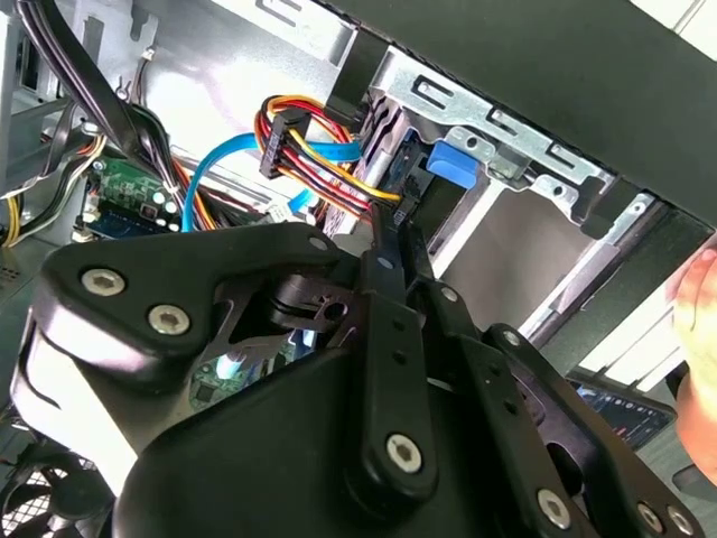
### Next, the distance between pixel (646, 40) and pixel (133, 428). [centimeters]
They're about 14.7cm apart.

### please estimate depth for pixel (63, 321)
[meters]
Around 0.067m.

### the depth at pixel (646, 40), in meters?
The depth is 0.116m.

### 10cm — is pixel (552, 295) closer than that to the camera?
nope

